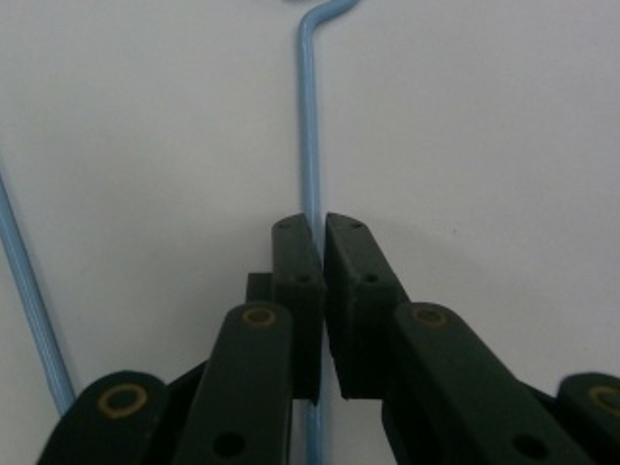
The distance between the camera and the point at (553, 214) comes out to 0.12 metres.
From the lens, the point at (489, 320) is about 0.11 metres away.
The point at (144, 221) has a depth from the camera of 0.11 metres.
